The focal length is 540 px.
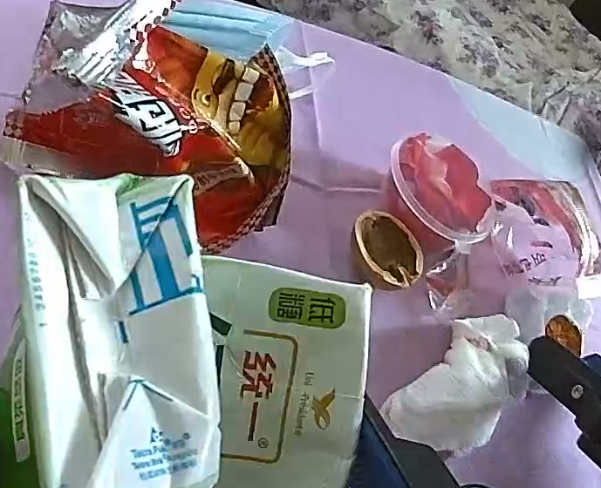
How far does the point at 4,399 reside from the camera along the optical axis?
9.0cm

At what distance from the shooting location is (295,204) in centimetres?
22.7

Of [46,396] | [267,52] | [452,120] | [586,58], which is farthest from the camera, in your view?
[586,58]

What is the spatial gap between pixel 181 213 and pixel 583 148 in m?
0.405

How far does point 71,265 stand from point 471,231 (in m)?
0.182

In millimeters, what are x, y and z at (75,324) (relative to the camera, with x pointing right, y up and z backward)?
(-34, -12, -75)

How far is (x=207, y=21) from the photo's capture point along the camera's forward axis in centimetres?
21.8

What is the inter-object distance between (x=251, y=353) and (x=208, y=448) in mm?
29

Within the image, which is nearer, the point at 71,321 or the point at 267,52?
the point at 71,321

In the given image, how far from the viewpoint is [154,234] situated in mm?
88

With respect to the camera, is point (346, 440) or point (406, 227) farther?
point (406, 227)

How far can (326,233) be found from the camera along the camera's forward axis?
226 mm

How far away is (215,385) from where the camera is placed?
8.2 cm

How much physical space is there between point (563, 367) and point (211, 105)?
0.544 feet

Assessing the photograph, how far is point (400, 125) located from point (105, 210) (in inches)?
9.11

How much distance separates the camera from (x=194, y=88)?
17.3cm

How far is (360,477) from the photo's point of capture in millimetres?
101

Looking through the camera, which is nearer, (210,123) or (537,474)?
(210,123)

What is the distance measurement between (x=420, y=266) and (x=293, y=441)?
0.430 ft

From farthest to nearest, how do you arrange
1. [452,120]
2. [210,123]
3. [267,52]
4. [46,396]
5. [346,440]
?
[452,120] → [267,52] → [210,123] → [346,440] → [46,396]

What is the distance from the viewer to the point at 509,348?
20.4cm

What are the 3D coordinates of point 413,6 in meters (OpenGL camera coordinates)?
(0.181, 0.344, -0.728)

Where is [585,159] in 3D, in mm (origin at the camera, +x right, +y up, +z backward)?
(233, 66, -384)
